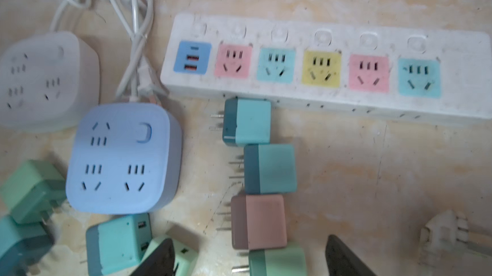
Looking through the camera, which side of the blue square socket at 192,53 does the teal plug at 33,194 sit on, left or right? left
If you're looking at the teal plug at 33,194 in the image and want to look at the power strip at 410,75 next, which way do you shift your gaze, right or left? right
Suppose the blue square socket at 192,53 stays put and the power strip at 410,75 gets nudged away from it. Seen from the camera, does the power strip at 410,75 slide right or left? right
